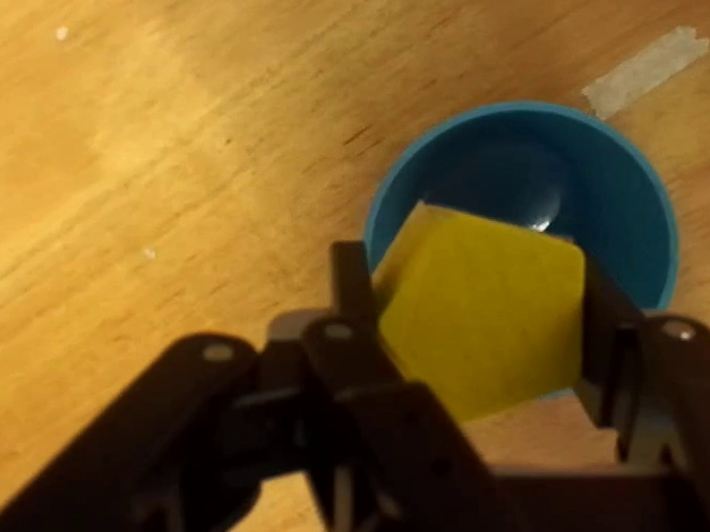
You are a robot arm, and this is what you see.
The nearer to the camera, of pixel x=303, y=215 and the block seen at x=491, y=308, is the block seen at x=491, y=308.
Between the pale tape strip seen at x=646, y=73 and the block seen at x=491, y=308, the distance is 0.170 metres.
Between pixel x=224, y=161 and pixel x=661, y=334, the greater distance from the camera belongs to pixel x=224, y=161.
